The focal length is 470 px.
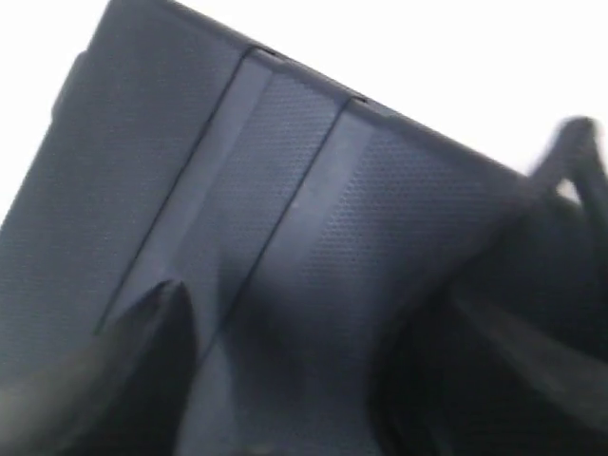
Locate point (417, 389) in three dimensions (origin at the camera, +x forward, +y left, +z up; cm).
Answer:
(8.5, -2.1, -3.3)

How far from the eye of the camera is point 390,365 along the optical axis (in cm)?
8.7

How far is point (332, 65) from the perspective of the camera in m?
0.149

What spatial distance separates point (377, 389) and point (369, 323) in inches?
0.49

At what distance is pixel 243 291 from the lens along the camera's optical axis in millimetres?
95

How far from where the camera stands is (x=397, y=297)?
0.281 ft

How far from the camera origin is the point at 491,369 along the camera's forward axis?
67mm

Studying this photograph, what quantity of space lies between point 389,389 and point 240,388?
0.029 meters

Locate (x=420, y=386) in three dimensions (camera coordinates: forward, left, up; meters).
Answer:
(0.084, -0.021, -0.032)

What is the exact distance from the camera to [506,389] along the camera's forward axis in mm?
64

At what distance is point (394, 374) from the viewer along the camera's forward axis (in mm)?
87

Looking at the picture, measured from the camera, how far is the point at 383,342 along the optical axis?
0.284 ft

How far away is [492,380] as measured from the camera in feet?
0.218

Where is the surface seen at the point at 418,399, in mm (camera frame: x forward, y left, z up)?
(85, -21, -35)
